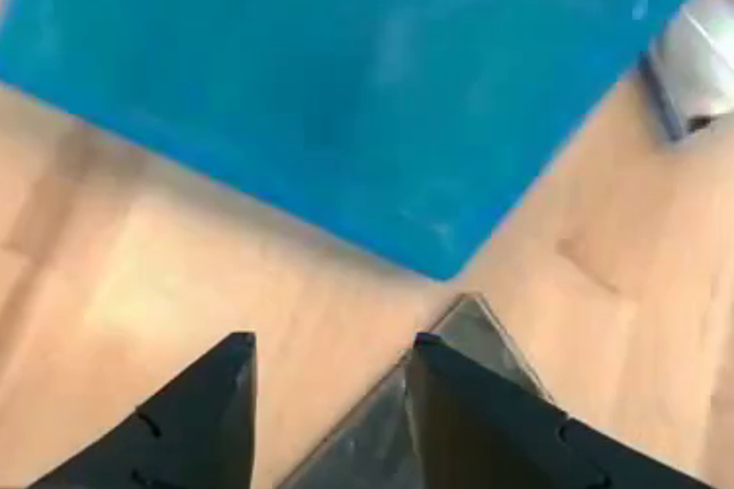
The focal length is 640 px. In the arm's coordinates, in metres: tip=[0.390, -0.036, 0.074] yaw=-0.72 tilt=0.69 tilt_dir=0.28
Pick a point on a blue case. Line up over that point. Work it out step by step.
Blue case: pixel (357, 47)
Spot straight below the gripper: (217, 375)
Error right in the picture: about 0.020 m
Error up in the picture: about 0.077 m
Picture right, in the arm's axes = (cos(yaw), sin(yaw)) = (cos(-0.72), sin(-0.72)) = (0.752, -0.659)
Picture up, in the arm's axes = (-sin(yaw), cos(yaw)) = (0.659, 0.752)
Move = error right * picture right + error up * picture up = 0.020 * (0.752, -0.659) + 0.077 * (0.659, 0.752) = (0.066, 0.045) m
Target = tip + move = (0.390, -0.036) + (0.066, 0.045) = (0.456, 0.009) m
Distance to move = sqrt(0.066^2 + 0.045^2) = 0.080 m
Lined up to begin with (within 0.02 m)? 0.080 >= 0.02, so no
